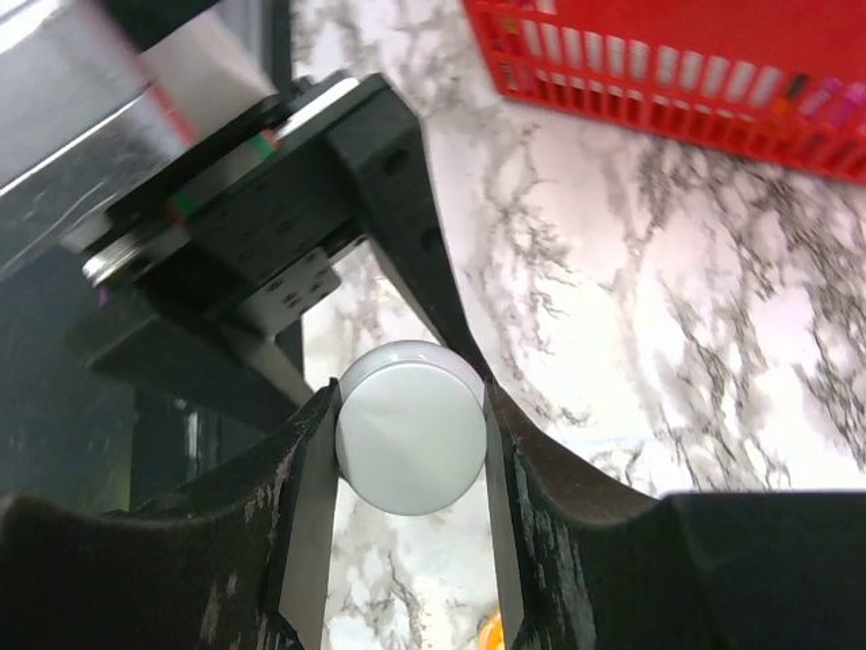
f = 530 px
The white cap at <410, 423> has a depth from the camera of 0.13 m.
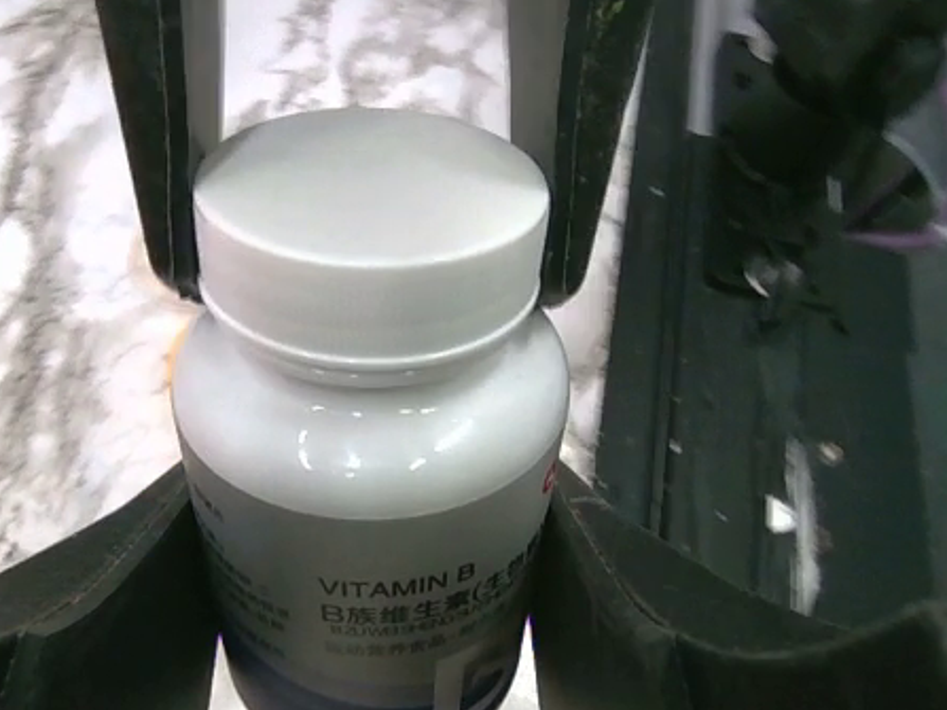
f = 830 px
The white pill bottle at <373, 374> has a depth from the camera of 0.08 m.
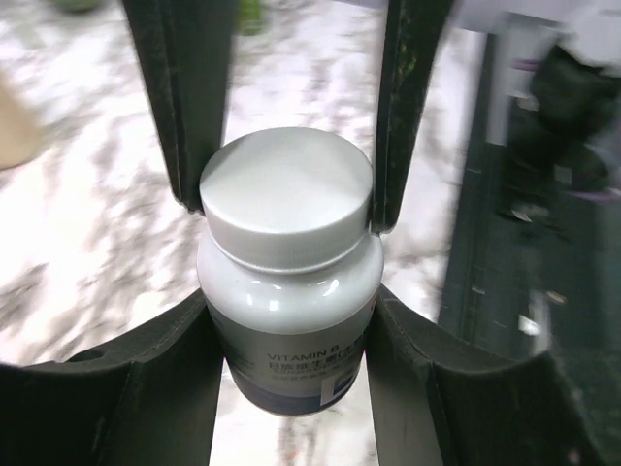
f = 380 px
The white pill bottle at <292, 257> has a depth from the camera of 0.07 m.
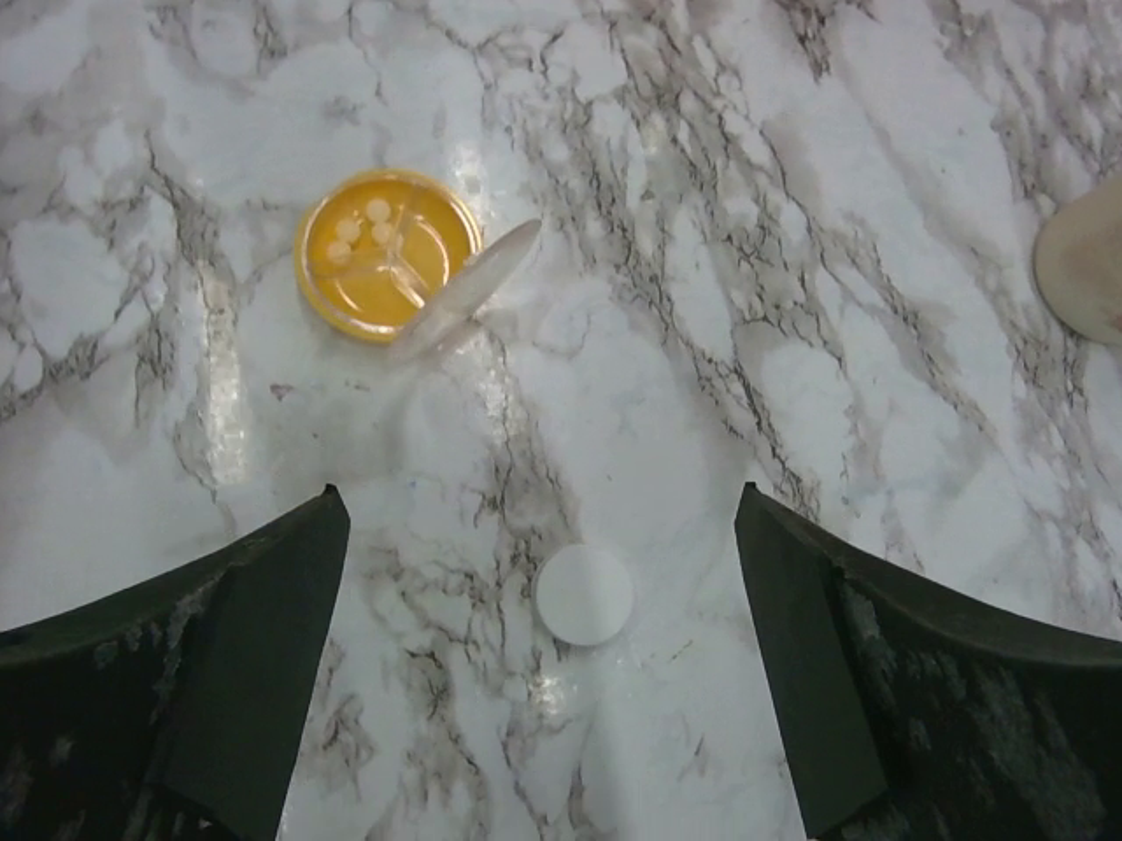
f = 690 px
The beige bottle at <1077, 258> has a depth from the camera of 0.32 m.
